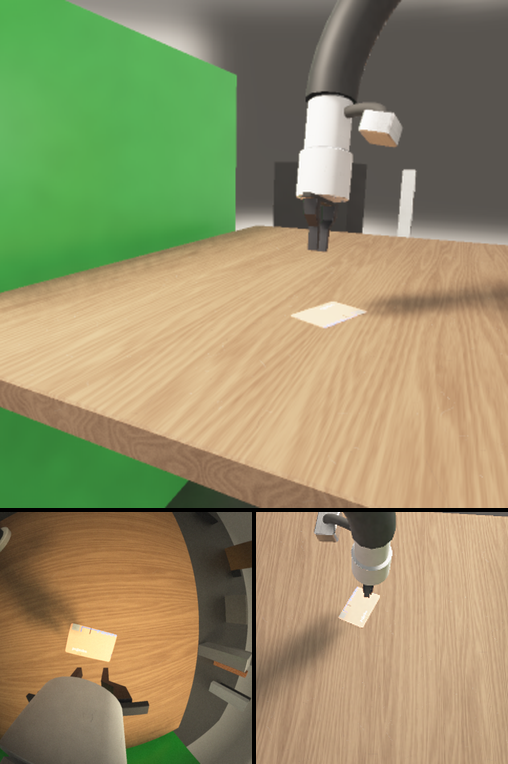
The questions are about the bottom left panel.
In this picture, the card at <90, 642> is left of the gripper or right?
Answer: left
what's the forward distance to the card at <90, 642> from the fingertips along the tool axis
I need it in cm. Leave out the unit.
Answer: 8
